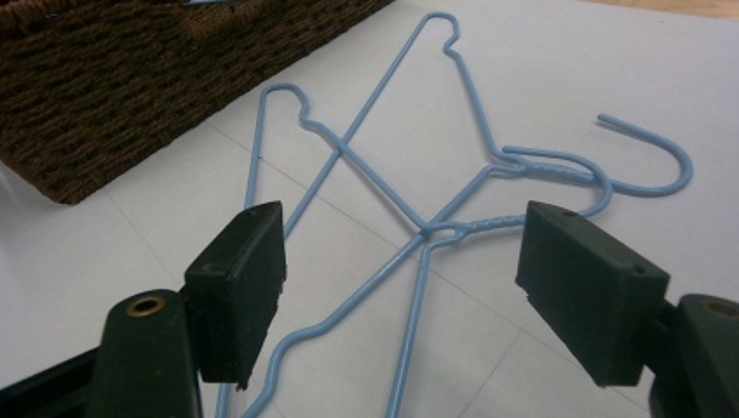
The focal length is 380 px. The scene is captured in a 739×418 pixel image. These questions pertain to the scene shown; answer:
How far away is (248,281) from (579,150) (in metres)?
0.213

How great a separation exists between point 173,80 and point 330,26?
15.4 centimetres

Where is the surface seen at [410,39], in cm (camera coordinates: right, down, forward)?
(3.7, -15.2, 34.0)

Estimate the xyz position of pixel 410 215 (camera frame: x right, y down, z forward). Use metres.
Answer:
(0.023, 0.004, 0.209)

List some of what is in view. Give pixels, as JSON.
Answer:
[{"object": "crossed hangers", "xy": [422, 229]}]

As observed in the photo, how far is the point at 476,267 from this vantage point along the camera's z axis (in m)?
0.184

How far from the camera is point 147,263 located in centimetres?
22.3

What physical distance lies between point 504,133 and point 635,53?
12.7cm

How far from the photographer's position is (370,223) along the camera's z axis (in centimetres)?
21.3

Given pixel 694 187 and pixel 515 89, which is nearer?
pixel 694 187

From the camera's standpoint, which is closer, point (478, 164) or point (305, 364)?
point (305, 364)

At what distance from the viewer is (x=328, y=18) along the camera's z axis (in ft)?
1.169

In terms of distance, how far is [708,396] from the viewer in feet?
0.169

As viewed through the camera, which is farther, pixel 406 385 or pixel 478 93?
pixel 478 93

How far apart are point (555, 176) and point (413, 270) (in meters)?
0.098

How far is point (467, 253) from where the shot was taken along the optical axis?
18.9cm

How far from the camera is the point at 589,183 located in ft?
0.669

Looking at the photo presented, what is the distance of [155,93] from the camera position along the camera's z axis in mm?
281
